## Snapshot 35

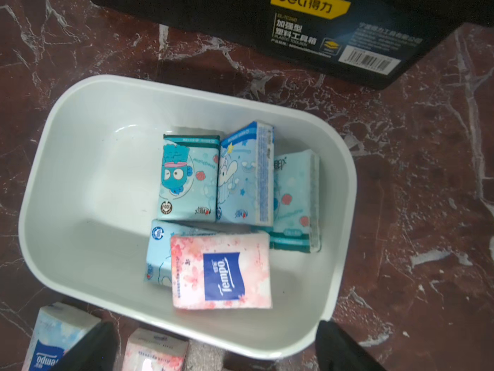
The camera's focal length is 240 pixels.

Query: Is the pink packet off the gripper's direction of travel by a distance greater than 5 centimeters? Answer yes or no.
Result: no
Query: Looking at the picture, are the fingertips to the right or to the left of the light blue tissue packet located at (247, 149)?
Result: left
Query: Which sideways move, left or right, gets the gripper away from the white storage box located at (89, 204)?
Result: right
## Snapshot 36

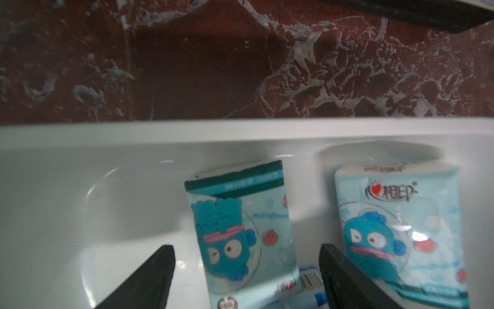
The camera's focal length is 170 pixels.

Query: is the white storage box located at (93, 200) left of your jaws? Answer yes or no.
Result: yes
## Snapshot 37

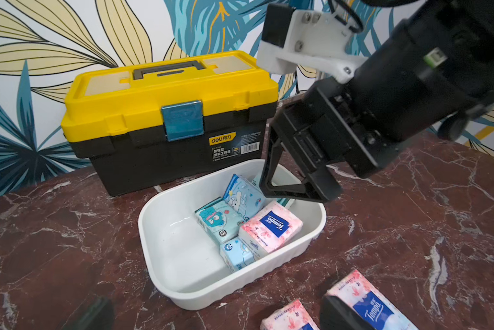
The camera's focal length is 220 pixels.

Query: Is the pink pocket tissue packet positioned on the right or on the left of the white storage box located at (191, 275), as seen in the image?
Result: right
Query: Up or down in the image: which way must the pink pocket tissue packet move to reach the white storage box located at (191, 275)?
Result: down
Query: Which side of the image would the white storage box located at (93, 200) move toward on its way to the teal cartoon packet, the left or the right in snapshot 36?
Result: right
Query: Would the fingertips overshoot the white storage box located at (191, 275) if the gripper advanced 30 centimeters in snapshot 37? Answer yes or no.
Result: yes
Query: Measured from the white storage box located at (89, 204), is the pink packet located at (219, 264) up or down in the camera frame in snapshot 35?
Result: down
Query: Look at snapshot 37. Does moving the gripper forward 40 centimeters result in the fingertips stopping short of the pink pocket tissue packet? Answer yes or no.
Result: no
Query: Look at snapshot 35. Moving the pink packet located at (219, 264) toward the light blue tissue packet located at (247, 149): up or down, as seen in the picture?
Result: up
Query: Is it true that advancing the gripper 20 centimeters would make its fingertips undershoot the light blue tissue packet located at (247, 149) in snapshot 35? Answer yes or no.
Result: no
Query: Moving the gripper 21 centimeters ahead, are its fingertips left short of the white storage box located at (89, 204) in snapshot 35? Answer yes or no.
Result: no
